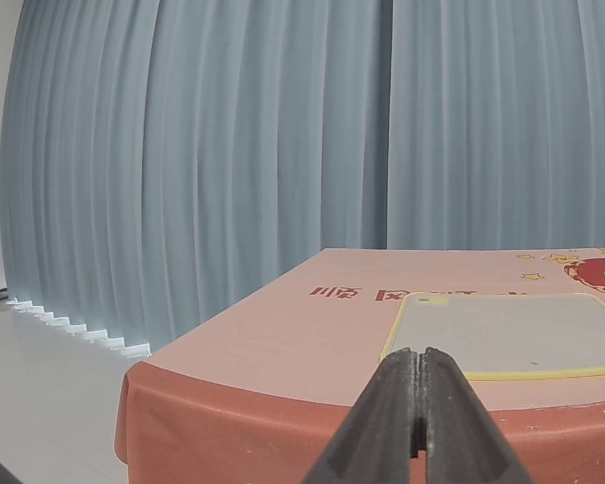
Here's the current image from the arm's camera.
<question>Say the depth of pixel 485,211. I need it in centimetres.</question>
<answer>Around 107.1 centimetres</answer>
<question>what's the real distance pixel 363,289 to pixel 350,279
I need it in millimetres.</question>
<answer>Around 54 millimetres</answer>
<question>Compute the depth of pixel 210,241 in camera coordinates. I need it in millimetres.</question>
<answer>Around 1531 millimetres</answer>
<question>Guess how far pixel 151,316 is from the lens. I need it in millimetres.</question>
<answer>Around 1757 millimetres</answer>
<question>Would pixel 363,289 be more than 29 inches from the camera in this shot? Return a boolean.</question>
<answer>False</answer>
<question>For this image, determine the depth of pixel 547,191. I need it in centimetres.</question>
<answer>Around 96.8 centimetres</answer>
